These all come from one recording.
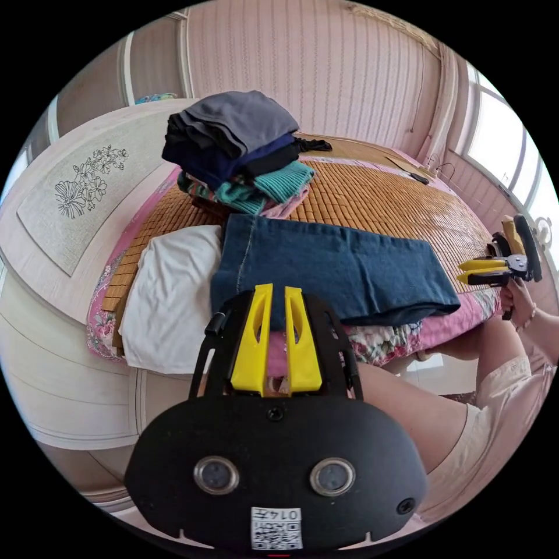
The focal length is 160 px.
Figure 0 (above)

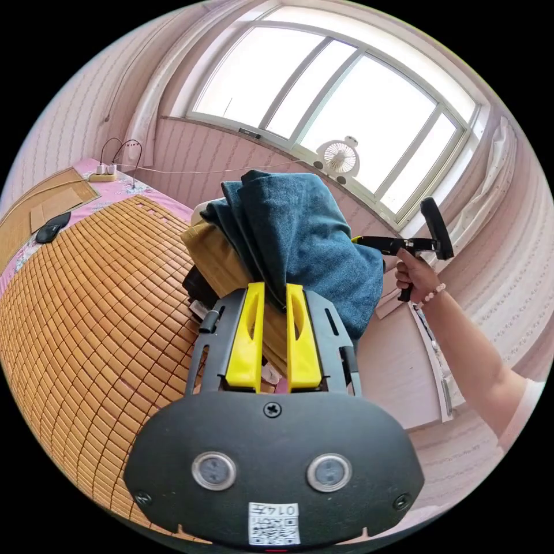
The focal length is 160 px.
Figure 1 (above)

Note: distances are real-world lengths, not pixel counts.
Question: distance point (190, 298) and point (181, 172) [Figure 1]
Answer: 136.3 centimetres.

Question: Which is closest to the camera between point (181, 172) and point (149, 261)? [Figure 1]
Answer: Point (149, 261).

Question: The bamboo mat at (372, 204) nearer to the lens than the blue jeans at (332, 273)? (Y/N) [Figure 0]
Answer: N.

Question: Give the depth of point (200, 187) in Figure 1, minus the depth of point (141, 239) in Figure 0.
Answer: 63.0 centimetres.

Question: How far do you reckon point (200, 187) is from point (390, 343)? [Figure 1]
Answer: 176.1 centimetres.

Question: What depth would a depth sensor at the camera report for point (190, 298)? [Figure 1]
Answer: 31.6 centimetres.

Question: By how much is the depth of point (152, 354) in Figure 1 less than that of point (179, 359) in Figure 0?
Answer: 5.4 centimetres.

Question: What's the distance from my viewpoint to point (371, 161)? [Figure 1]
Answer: 81.5 centimetres.

